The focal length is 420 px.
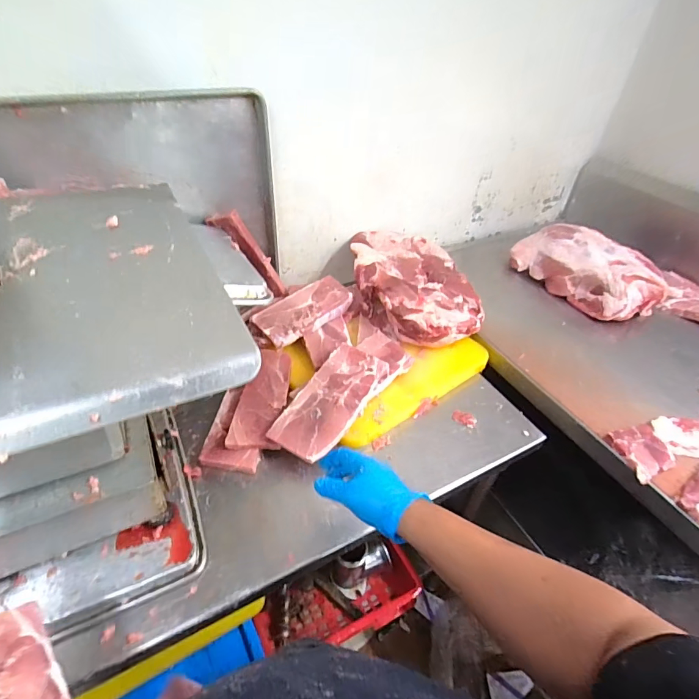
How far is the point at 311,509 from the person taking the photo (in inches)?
24.78

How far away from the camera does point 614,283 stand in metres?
0.945

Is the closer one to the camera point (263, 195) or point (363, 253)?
point (263, 195)

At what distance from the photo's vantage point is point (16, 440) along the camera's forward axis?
0.285 m

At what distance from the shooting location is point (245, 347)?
34.6cm

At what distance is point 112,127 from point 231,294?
1.193 ft

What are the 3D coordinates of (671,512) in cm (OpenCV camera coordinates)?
(49.0, 24.8, 64.4)

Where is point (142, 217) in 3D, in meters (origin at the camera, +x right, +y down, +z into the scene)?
(-0.250, -0.159, 0.510)

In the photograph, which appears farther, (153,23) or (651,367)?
(651,367)

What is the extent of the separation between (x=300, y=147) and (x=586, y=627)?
0.858 m

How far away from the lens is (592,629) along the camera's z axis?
338mm

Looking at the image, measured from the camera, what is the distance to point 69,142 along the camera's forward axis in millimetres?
667

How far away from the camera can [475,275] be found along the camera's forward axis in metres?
1.170

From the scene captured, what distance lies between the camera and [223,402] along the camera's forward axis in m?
0.759

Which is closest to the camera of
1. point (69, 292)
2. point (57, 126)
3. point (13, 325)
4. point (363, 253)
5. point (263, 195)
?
point (13, 325)

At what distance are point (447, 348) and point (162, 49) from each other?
2.368 ft

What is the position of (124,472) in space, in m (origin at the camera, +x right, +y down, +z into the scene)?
(-0.290, 0.159, 0.546)

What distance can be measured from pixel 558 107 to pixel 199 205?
926 millimetres

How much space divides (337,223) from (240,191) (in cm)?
24.9

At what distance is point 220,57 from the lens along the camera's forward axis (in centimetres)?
69.4

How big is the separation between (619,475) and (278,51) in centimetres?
91.2

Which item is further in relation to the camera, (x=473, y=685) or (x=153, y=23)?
(x=473, y=685)

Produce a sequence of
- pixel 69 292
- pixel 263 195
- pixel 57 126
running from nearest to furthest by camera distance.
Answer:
pixel 69 292 < pixel 57 126 < pixel 263 195
